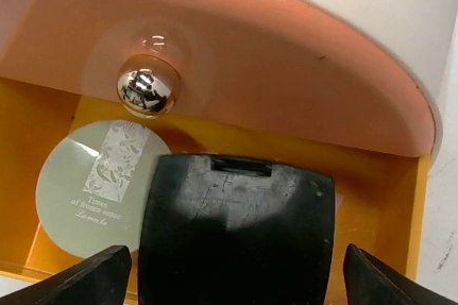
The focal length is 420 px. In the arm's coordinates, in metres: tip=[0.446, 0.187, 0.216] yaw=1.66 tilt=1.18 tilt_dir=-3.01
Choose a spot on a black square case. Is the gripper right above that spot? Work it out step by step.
Black square case: at (235, 253)
Spot straight below the gripper: (235, 257)
Offset right in the image: about 0.001 m
Offset up in the image: about 0.000 m
Image right, in the arm's axes = (cos(yaw), sin(yaw)) = (cos(1.66), sin(1.66)) = (-0.089, 0.996)
Image up, in the arm's axes = (-sin(yaw), cos(yaw)) = (-0.996, -0.089)
Move = offset right * image right + offset up * image up = 0.001 * (-0.089, 0.996) + 0.000 * (-0.996, -0.089) = (0.000, 0.001) m
New position = tip + move = (0.446, 0.187) + (0.000, 0.001) = (0.446, 0.188) m
Length of the move = sqrt(0.000^2 + 0.001^2) = 0.001 m
Lined up (within 0.02 m)? 0.001 < 0.02, so yes
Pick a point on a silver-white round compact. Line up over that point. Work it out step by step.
Silver-white round compact: at (102, 189)
Spot straight below the gripper: (235, 257)
Offset right in the image: about -0.075 m
Offset up in the image: about 0.044 m
Image right, in the arm's axes = (cos(yaw), sin(yaw)) = (cos(1.66), sin(1.66)) = (-0.089, 0.996)
Image up, in the arm's axes = (-sin(yaw), cos(yaw)) = (-0.996, -0.089)
Move = offset right * image right + offset up * image up = -0.075 * (-0.089, 0.996) + 0.044 * (-0.996, -0.089) = (-0.037, -0.079) m
New position = tip + move = (0.446, 0.187) + (-0.037, -0.079) = (0.409, 0.108) m
Length of the move = sqrt((-0.037)^2 + (-0.079)^2) = 0.087 m
Lined up before moving (within 0.02 m)? 0.087 >= 0.02, so no
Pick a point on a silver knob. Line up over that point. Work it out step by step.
Silver knob: at (145, 86)
Spot straight below the gripper: (235, 257)
Offset right in the image: about -0.031 m
Offset up in the image: about 0.058 m
Image right, in the arm's axes = (cos(yaw), sin(yaw)) = (cos(1.66), sin(1.66)) = (-0.089, 0.996)
Image up, in the arm's axes = (-sin(yaw), cos(yaw)) = (-0.996, -0.089)
Move = offset right * image right + offset up * image up = -0.031 * (-0.089, 0.996) + 0.058 * (-0.996, -0.089) = (-0.055, -0.036) m
New position = tip + move = (0.446, 0.187) + (-0.055, -0.036) = (0.391, 0.151) m
Length of the move = sqrt((-0.055)^2 + (-0.036)^2) = 0.066 m
Lined up before moving (within 0.02 m)? 0.066 >= 0.02, so no
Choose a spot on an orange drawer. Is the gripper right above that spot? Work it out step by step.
Orange drawer: at (232, 46)
Spot straight below the gripper: (235, 257)
Offset right in the image: about 0.002 m
Offset up in the image: about 0.060 m
Image right, in the arm's axes = (cos(yaw), sin(yaw)) = (cos(1.66), sin(1.66)) = (-0.089, 0.996)
Image up, in the arm's axes = (-sin(yaw), cos(yaw)) = (-0.996, -0.089)
Move = offset right * image right + offset up * image up = 0.002 * (-0.089, 0.996) + 0.060 * (-0.996, -0.089) = (-0.060, -0.003) m
New position = tip + move = (0.446, 0.187) + (-0.060, -0.003) = (0.386, 0.184) m
Length of the move = sqrt((-0.060)^2 + (-0.003)^2) = 0.060 m
Lined up (within 0.02 m)? 0.060 >= 0.02, so no
